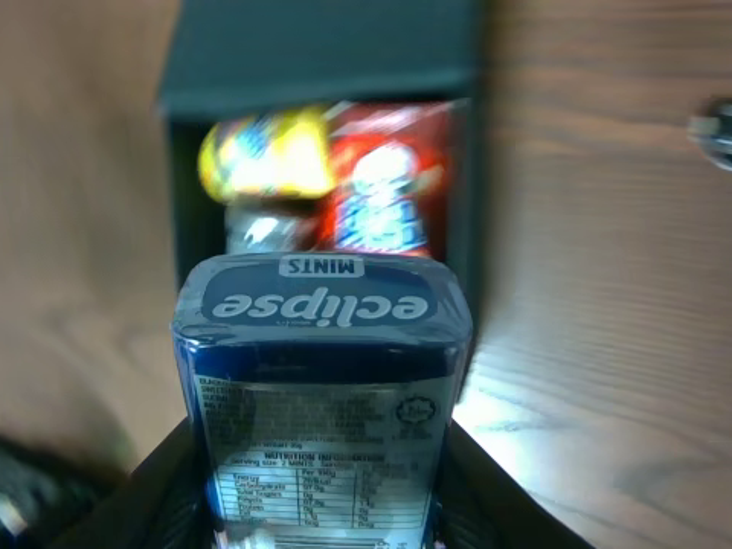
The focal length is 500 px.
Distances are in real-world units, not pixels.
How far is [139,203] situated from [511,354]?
0.339 m

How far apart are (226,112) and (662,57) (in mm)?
258

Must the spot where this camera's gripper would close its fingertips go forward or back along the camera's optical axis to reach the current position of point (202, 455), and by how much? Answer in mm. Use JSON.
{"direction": "back", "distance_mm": 20}

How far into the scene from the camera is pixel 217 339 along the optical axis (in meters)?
0.063

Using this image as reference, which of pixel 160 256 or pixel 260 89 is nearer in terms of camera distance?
pixel 260 89

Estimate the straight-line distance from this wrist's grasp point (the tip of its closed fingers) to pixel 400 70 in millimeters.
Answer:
226

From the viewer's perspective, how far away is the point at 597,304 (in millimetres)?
338

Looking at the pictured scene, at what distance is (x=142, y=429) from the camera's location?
48.7cm

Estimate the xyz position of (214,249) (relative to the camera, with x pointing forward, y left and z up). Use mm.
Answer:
(368, 116, 19)

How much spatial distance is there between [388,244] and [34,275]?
42.2 cm

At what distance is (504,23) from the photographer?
320 mm

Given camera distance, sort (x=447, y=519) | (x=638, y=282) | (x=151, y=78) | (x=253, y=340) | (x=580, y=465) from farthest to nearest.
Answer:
(x=151, y=78) > (x=580, y=465) > (x=638, y=282) > (x=447, y=519) > (x=253, y=340)

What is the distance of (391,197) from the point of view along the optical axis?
0.277m

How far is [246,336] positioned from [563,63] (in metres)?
0.319

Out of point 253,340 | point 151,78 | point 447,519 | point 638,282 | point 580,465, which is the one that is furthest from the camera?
point 151,78

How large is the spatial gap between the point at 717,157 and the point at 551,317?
5.11 inches

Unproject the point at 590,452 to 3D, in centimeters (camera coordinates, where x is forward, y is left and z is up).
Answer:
(35.8, -15.4, -12.3)

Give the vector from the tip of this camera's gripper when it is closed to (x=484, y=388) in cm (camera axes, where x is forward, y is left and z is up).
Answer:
(27.7, -9.5, -4.8)

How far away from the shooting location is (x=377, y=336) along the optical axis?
0.064 m

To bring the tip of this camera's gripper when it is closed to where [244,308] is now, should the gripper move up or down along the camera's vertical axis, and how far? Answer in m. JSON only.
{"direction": "up", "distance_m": 0.030}

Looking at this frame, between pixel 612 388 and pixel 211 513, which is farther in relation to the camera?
pixel 612 388

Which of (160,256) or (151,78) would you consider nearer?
(151,78)

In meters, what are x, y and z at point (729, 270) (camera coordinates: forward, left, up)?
(0.313, -0.213, 0.002)

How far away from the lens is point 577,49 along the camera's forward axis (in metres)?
0.312

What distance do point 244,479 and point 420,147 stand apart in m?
0.223

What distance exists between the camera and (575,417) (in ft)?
1.169

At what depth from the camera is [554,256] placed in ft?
1.114
